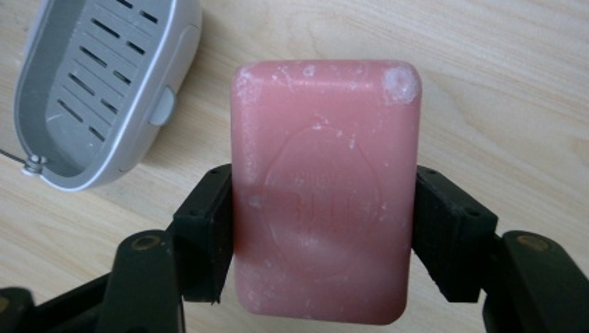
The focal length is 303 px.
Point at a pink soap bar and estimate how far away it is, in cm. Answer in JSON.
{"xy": [324, 187], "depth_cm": 7.8}
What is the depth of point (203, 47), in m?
0.18
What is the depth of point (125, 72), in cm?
15.4
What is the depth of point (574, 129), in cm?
15.9
